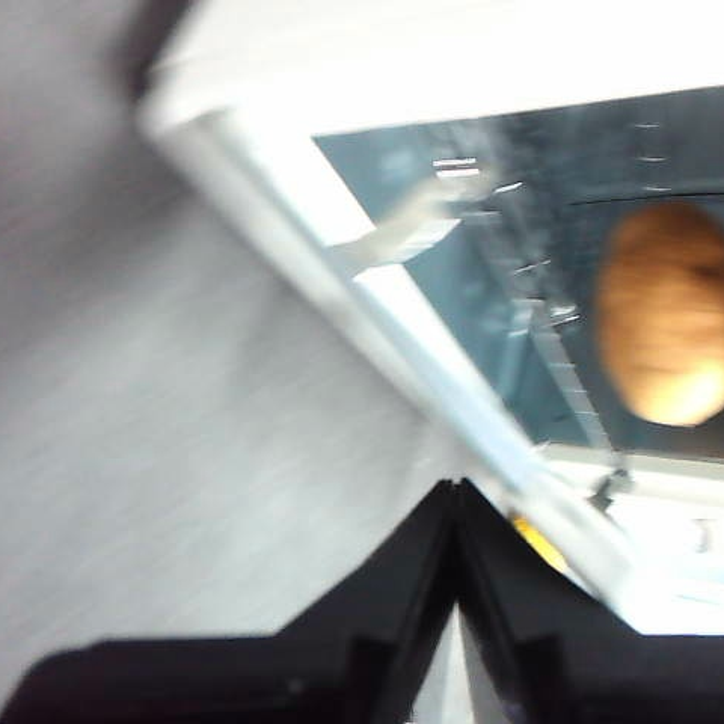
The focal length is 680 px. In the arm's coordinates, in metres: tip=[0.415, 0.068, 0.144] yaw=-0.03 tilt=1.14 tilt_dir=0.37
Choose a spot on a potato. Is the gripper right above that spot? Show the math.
Potato: at (671, 312)
Going straight down, the gripper lands at: (1, 476)
Offset right in the picture ≈ 0.155 m
Offset up in the picture ≈ 0.048 m
Picture right, in the arm's axes = (cos(yaw), sin(yaw)) = (cos(-0.03), sin(-0.03)) = (1.000, -0.030)
Picture up, in the arm's axes = (-sin(yaw), cos(yaw)) = (0.030, 1.000)
Move = offset right × picture right + offset up × picture up = 0.155 × (1.000, -0.030) + 0.048 × (0.030, 1.000) = (0.156, 0.043) m
Goal = tip + move = (0.415, 0.068) + (0.156, 0.043) = (0.571, 0.111) m
Length of the move = √(0.156² + 0.043²) = 0.162 m
Lined up (within 0.02 m)? 0.162 ≥ 0.02, so no
